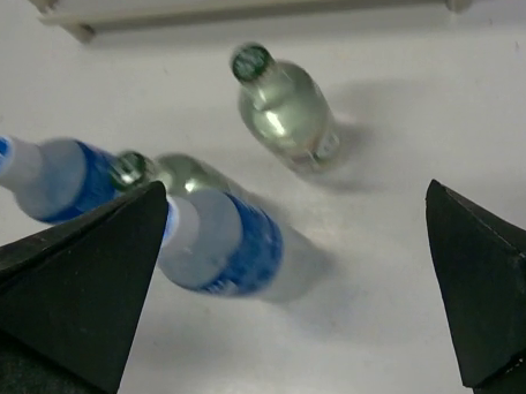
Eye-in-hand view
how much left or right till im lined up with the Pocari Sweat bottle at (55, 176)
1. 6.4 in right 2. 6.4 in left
2
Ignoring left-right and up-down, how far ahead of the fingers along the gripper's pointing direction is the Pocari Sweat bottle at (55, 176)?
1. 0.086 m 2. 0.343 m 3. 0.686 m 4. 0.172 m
1
